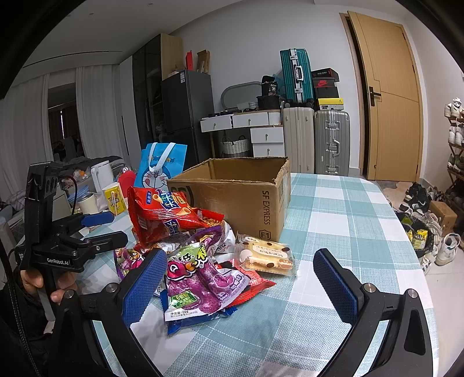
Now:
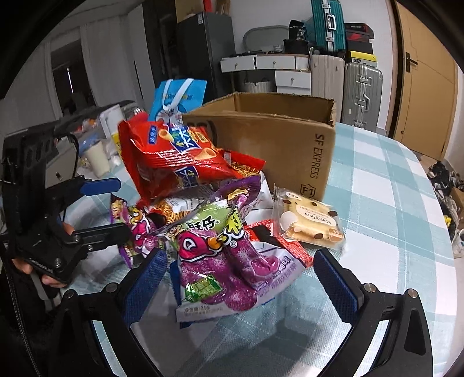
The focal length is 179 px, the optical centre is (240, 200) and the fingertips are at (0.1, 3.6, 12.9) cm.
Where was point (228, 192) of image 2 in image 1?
[200, 237]
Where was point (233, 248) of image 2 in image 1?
[201, 268]
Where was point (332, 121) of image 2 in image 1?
[275, 179]
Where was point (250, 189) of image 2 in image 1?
[215, 234]
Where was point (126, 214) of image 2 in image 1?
[127, 254]
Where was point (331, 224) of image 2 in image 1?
[282, 256]
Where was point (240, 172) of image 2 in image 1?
[208, 224]
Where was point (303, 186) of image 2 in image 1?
[260, 231]
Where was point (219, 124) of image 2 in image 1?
[194, 189]
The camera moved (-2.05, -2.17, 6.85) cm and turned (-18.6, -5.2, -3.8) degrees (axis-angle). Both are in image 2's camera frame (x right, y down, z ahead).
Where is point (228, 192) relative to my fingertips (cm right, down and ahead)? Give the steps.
In image 1: (200, 237)
Lens distortion: small
With the camera's turn undone = (200, 237) rotated by (18.6, 5.2, 3.8) degrees = (217, 176)
Shift in y = 176 - 192 = -16 px
Pixels from centre = 176 - 200 = -24 px
Depth = (focal length * move down - pixels from centre * move ahead) / shift = (179 * (-2.17) - (-24) * 6.85) / (-16) = (-388.43 - (-164.4)) / (-16) = -224.03 / (-16) = 14.0 cm
Right of the camera = (x - centre x) * depth / focal length = (228 - 240) * 14.0 / 179 = -0.9 cm
Down from the camera = (y - centre y) * depth / focal length = (192 - 200) * 14.0 / 179 = -0.6 cm
From the fingertips = (right, down, depth) - fingertips = (-0.9, -0.6, 14.0) - (0.1, 3.6, 12.9) = (-1.0, -4.2, 1.1) cm
Would the fingertips close on that exact spot? no
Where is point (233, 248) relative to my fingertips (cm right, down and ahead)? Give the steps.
In image 1: (201, 268)
Lens distortion: too large to triangulate
Depth by eye ~ 11.6 cm
Right of the camera = (x - centre x) * depth / focal length = (233 - 240) * 11.6 / 179 = -0.5 cm
Down from the camera = (y - centre y) * depth / focal length = (248 - 200) * 11.6 / 179 = 3.1 cm
From the fingertips = (right, down, depth) - fingertips = (-0.5, 3.1, 11.6) - (0.1, 3.6, 12.9) = (-0.6, -0.5, -1.3) cm
Would the fingertips close on that exact spot? yes
